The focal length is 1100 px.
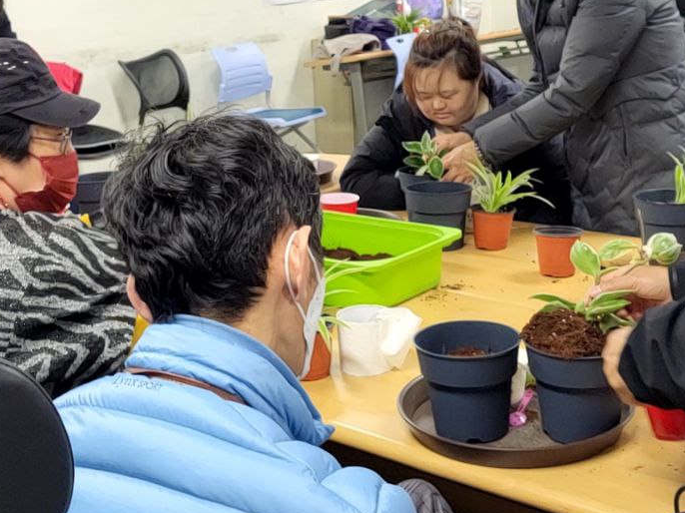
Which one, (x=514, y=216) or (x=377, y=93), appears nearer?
(x=514, y=216)

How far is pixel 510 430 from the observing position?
164 cm

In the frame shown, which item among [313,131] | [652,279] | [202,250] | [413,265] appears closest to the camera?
[202,250]

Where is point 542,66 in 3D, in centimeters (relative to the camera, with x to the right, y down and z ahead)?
(52, -50, 289)

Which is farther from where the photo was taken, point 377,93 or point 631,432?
point 377,93

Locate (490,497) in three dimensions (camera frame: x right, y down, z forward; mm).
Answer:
(283, 462, 2155)

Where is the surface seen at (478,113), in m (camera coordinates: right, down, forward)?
(0.36, -0.38, 2.94)

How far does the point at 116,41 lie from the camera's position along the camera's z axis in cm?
575

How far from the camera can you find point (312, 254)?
4.08 feet

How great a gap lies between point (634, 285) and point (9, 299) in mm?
919

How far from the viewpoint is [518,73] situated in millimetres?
7187

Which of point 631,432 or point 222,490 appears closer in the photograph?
point 222,490

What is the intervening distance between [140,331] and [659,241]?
3.01 feet

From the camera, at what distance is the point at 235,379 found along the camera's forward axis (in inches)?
42.3

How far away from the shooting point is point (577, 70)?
8.59ft

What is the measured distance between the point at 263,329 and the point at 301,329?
0.23 ft

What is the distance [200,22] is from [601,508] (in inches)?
202

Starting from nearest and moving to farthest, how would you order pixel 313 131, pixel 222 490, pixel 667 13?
pixel 222 490
pixel 667 13
pixel 313 131

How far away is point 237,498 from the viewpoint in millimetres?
957

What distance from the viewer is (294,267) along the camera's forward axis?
3.92 ft

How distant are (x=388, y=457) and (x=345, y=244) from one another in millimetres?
871

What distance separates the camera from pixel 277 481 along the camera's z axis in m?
0.96

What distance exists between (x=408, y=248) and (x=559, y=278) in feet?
1.05
